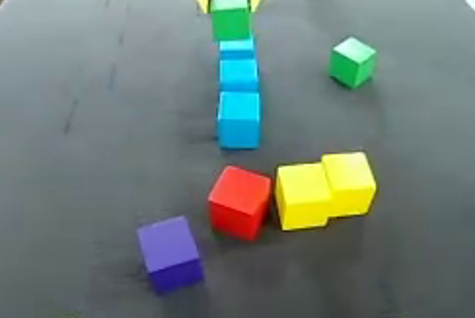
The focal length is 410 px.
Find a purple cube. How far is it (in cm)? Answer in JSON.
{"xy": [170, 256], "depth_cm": 22.4}
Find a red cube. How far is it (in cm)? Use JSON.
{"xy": [240, 194], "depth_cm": 25.1}
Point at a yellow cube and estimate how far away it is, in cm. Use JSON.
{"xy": [304, 199], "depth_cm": 24.6}
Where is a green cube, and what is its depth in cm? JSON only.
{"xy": [353, 63], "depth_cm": 33.7}
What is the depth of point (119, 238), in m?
0.265
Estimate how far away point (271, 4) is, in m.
0.456
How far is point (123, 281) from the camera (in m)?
0.246
